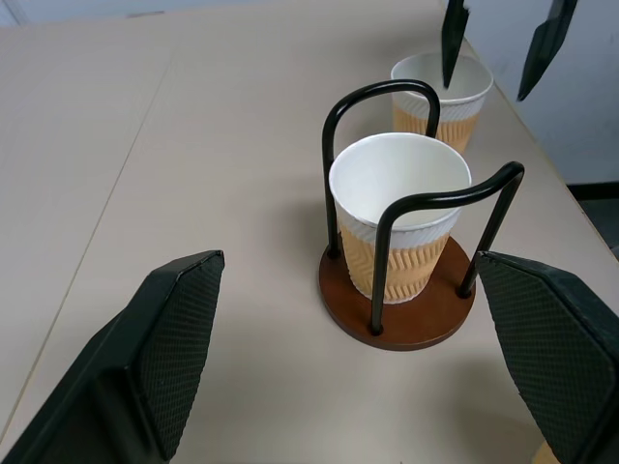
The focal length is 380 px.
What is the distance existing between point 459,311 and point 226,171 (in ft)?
0.747

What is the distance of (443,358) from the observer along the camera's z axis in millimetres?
229

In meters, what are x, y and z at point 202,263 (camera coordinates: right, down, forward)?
(-0.025, 0.007, 0.089)

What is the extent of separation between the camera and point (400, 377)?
223 millimetres

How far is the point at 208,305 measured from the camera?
0.303 feet

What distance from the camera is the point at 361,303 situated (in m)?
0.248

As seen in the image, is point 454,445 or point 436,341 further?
point 436,341

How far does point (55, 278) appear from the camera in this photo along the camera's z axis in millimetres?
287

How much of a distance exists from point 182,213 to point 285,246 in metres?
0.098

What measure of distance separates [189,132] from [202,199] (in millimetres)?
102

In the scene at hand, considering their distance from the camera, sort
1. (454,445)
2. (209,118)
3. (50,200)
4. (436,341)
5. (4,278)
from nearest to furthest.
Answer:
1. (454,445)
2. (436,341)
3. (4,278)
4. (50,200)
5. (209,118)

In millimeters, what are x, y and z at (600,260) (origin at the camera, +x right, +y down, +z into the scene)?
(204, 19, 266)

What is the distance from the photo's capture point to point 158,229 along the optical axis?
1.016ft

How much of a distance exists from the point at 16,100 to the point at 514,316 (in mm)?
585

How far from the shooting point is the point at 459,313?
9.42 inches

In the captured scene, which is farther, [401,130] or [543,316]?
[401,130]

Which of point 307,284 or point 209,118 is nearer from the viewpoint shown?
point 307,284

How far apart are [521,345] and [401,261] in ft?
0.386

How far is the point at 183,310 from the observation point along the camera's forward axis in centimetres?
7.5

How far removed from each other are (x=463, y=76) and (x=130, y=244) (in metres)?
0.297

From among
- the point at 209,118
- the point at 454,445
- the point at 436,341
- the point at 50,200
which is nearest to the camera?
the point at 454,445

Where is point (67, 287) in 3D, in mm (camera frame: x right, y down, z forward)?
(-183, 40, 282)

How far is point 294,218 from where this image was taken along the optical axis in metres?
0.305
